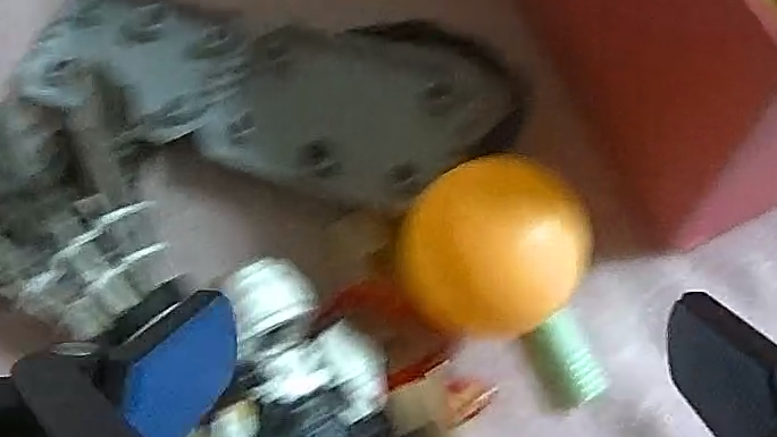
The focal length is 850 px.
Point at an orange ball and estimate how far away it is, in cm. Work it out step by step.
Pixel: (492, 260)
Opposite edges: (422, 317), (564, 183)
Size in the image = sqrt((564 - 422)**2 + (317 - 183)**2) = 195 px
Physical size ~ 4.2 cm
Depth = focal length * physical size / size in the image = 850 * 4.2 / 195 = 18.3 cm
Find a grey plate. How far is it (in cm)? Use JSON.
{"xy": [300, 97], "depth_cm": 21.7}
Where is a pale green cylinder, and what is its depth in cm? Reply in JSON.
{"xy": [561, 364], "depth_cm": 19.4}
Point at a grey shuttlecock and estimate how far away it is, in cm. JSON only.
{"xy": [39, 210], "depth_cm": 17.9}
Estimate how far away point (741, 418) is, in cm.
11.0
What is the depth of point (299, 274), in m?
0.205
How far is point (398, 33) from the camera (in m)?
0.236
